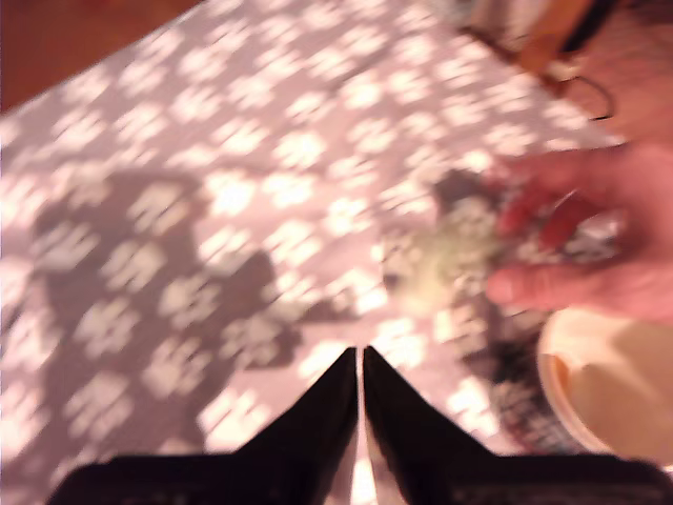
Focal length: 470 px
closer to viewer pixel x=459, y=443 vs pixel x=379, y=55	Pixel x=459, y=443.
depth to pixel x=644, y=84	60.3 inches.
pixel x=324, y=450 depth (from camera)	3.1 inches.
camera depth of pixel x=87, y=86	14.2 inches.
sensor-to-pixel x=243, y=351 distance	11.1 inches.
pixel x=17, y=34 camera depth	15.0 inches.
